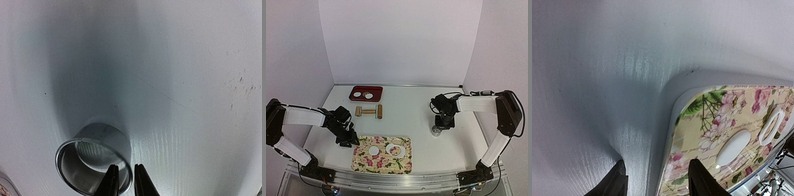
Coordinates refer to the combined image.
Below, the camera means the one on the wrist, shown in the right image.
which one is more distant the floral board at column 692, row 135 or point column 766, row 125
point column 766, row 125

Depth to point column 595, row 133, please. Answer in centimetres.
approx. 7.7cm

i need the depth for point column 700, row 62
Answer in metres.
approx. 0.084m

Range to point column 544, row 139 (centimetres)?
approx. 6.4cm

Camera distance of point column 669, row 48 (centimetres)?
approx. 7.3cm

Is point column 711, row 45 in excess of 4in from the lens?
no

